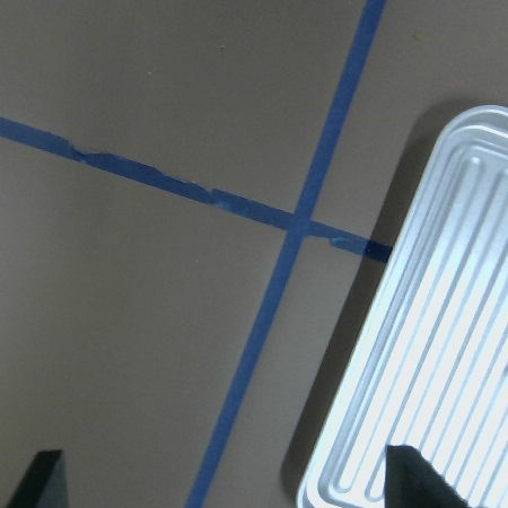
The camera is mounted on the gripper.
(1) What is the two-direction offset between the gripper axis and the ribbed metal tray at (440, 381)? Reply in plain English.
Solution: The sideways and vertical offset from the gripper's axis to the ribbed metal tray at (440, 381) is 13.6 centimeters to the right and 2.1 centimeters down.
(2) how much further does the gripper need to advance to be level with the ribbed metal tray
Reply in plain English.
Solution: 14.1 centimeters along the approach axis.
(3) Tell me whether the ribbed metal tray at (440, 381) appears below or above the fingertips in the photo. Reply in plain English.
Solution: The ribbed metal tray at (440, 381) appears above the fingertips in the photo.
